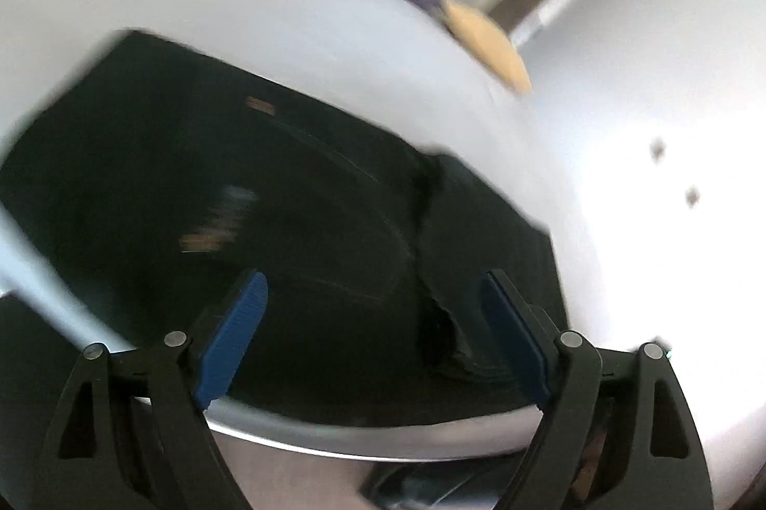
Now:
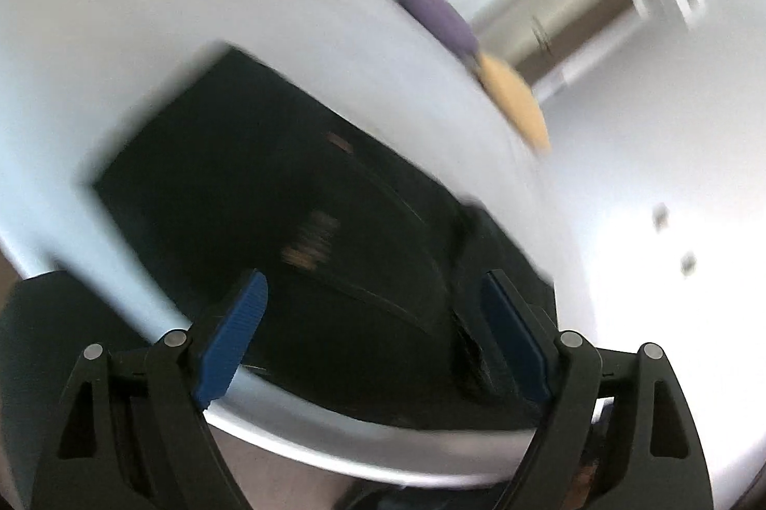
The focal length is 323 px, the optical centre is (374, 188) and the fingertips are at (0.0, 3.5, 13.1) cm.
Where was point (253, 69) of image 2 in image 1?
[155, 47]
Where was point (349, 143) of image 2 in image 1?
[273, 105]
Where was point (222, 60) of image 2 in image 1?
[119, 45]
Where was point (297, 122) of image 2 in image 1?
[206, 93]
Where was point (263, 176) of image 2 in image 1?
[165, 157]
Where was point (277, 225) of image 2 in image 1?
[181, 210]
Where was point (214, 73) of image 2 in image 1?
[108, 60]
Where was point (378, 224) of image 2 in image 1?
[314, 191]
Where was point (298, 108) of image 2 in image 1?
[208, 78]
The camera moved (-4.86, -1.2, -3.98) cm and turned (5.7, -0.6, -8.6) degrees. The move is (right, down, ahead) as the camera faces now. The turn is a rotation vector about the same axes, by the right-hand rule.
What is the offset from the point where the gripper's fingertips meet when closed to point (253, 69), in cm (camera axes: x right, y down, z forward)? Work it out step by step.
In image 1: (155, 47)
Lens distortion: too large to triangulate
Depth ~ 28.1 cm
Right of the camera ~ -11.7 cm
Down from the camera ~ -11.4 cm
Offset = (right, down, depth) - fingertips = (-11.7, -11.4, 28.1) - (0.0, 3.5, 13.1) = (-11.7, -14.9, 15.0) cm
Between the fingers? no
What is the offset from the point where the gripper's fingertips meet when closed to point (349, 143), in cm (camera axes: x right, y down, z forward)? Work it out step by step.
In image 1: (273, 105)
Lens distortion: small
Corrected for the turn = (273, 105) rotated by (-5.7, 0.6, 8.6) degrees = (290, 125)
Parallax in x = 290 - 349 = -59 px
Pixels from centre = 290 - 374 = -84 px
Depth = (focal length * move right - pixels from centre * move ahead) / parallax = (323 * (-4.86) - (-84) * (-3.98)) / (-59) = (-1569.78 - 334.32) / (-59) = -1904.1 / (-59) = 32.3 cm
Right of the camera = (x - centre x) * depth / focal length = (349 - 374) * 32.3 / 323 = -2.5 cm
Down from the camera = (y - centre y) * depth / focal length = (143 - 188) * 32.3 / 323 = -4.5 cm
Offset = (right, down, depth) - fingertips = (-2.5, -4.5, 32.3) - (0.0, 3.5, 13.1) = (-2.5, -8.0, 19.2) cm
Between the fingers? no
